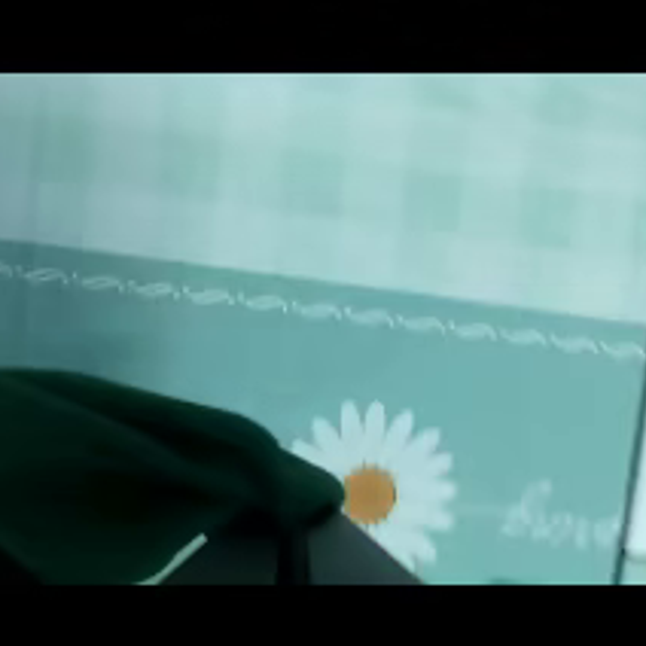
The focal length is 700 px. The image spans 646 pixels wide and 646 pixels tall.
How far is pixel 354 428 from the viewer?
0.473m

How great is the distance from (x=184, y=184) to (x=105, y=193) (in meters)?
0.051

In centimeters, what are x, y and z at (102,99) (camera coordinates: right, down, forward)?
(-14.1, -14.2, 44.7)

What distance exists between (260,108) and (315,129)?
0.038 m

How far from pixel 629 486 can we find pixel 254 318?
0.293 metres

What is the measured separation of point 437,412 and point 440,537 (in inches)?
3.50

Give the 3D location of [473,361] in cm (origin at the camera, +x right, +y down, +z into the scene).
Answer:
(10.3, 2.6, 48.5)

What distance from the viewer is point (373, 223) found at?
474 mm

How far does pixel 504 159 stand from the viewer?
0.487m

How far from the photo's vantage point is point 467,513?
0.488 meters

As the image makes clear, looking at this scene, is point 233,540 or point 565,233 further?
point 565,233

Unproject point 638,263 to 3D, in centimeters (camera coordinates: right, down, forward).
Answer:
(21.7, -4.0, 50.2)

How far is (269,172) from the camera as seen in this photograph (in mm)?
463

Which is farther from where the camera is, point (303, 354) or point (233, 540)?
point (303, 354)

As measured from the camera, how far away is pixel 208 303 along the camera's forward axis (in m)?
0.457

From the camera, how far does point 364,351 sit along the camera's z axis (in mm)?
473

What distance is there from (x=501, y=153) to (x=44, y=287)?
1.033 ft

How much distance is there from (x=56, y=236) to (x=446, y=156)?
26.2cm

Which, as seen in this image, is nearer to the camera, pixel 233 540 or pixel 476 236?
pixel 233 540

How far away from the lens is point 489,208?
487mm

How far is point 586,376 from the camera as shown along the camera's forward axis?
49.9cm
